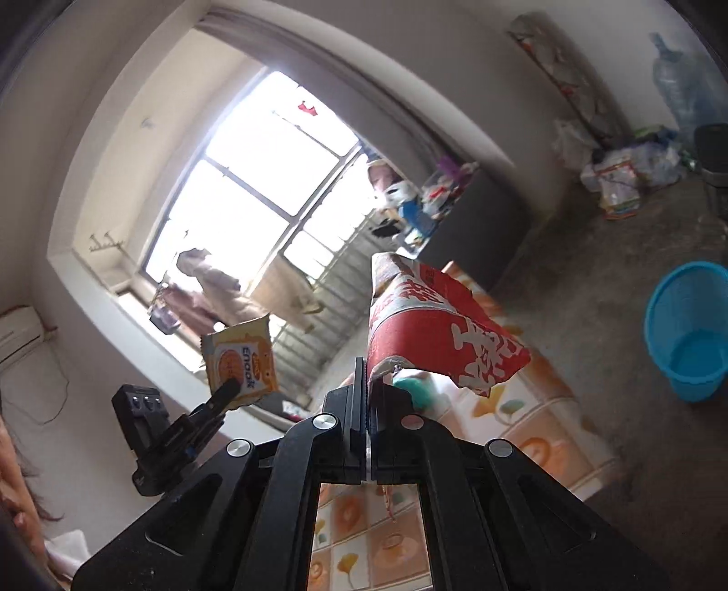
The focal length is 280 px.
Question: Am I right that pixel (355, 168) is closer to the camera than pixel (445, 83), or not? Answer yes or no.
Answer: No

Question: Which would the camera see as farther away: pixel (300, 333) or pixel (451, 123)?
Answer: pixel (300, 333)

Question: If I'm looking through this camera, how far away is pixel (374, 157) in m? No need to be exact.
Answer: 1.7

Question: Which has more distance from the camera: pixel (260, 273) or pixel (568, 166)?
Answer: pixel (260, 273)

